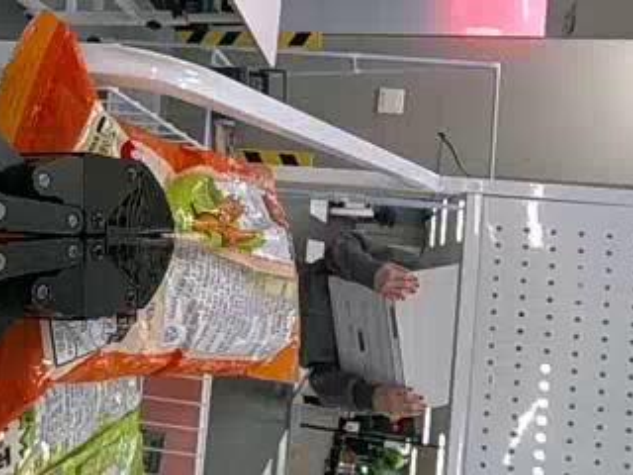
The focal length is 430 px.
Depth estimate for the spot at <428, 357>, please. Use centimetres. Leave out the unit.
113.7
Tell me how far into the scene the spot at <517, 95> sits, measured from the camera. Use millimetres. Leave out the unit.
1975
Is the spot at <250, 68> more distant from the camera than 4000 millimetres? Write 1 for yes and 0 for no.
0
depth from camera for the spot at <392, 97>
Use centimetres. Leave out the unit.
204.5
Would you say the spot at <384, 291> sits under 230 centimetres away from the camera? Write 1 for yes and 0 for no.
1
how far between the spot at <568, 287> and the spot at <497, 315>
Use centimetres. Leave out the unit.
7.1
